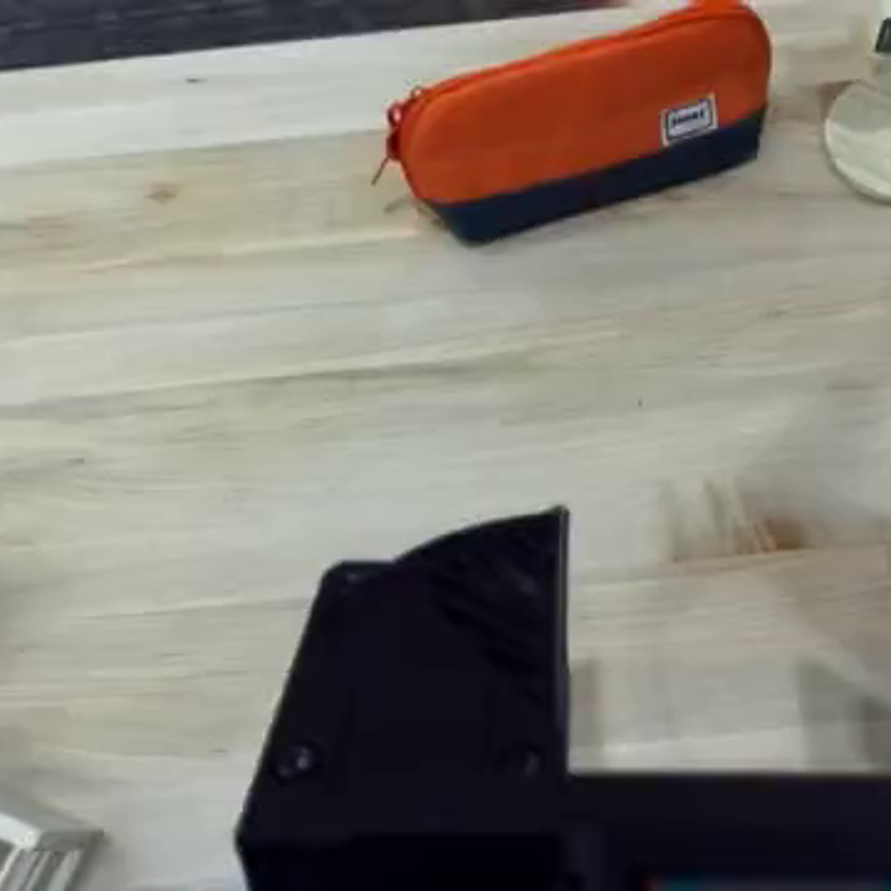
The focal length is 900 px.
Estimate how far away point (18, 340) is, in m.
0.571
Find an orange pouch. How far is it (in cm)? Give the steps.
Pixel: (575, 127)
Edges: (407, 180), (768, 67)
Apparent size = sqrt((768 - 407)^2 + (180 - 67)^2) = 378 px
Real size ≈ 22.9 cm
Distance = focal length * real size / apparent size = 900 * 22.9 / 378 = 54.5 cm
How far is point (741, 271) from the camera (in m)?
0.560
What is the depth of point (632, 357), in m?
0.541
